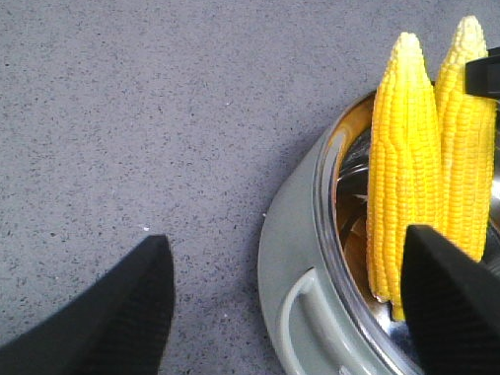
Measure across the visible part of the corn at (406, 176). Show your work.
Actual span ~ 4.6 cm
Opposite edges: (369, 175), (440, 177)
Span in the image = sqrt((440 - 369)**2 + (177 - 175)**2) = 71 px
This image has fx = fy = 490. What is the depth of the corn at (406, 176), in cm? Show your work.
Depth = focal length * actual span / span in the image = 490 * 4.6 / 71 = 31.7 cm
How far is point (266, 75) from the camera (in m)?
0.51
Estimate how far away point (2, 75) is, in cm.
41.0
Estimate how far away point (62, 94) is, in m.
0.42
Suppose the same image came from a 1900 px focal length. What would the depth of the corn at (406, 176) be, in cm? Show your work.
Depth = focal length * actual span / span in the image = 1900 * 4.6 / 71 = 123.1 cm
